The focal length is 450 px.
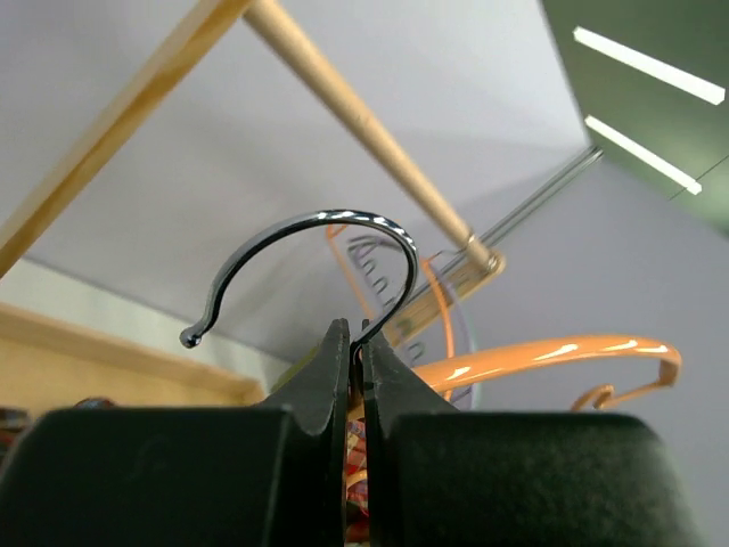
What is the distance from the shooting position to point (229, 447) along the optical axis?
3.3 cm

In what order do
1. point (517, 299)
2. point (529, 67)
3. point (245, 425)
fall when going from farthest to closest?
point (517, 299)
point (529, 67)
point (245, 425)

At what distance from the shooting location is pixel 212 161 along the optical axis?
0.74m

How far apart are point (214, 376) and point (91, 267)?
0.965 ft

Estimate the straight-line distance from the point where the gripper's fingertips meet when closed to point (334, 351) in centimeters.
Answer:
3.5

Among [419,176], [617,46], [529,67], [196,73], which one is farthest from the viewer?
[617,46]

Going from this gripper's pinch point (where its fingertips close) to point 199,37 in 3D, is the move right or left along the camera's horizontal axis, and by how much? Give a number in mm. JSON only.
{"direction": "left", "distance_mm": 111}

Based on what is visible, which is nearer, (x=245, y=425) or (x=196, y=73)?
(x=245, y=425)

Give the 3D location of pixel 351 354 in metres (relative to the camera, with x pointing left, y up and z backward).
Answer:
(0.004, -0.020, -0.114)

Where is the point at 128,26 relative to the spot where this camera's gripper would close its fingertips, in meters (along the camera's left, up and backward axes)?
(0.310, 0.348, -0.426)

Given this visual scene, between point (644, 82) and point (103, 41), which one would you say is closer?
point (103, 41)

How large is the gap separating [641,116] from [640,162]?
0.21 metres

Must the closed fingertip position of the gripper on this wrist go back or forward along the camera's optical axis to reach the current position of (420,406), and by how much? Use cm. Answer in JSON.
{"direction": "back", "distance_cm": 6.9}

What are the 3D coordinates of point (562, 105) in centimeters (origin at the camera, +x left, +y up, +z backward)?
(-41.2, 36.2, -92.5)

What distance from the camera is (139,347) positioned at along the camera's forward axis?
72.5 cm

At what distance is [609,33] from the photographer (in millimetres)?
1457

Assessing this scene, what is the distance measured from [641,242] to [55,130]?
109.0 centimetres

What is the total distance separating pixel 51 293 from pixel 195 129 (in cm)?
36.1

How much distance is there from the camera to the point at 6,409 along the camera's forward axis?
1.762ft

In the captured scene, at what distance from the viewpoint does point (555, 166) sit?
41.21 inches

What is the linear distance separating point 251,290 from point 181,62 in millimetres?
695

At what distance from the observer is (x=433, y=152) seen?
0.89 meters

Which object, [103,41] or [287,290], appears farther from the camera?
[287,290]

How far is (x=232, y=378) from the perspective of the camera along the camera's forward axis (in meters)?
0.86

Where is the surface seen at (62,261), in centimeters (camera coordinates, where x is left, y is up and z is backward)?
(52.4, 2.8, -75.8)

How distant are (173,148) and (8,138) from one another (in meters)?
0.21

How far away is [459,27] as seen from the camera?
72.7cm
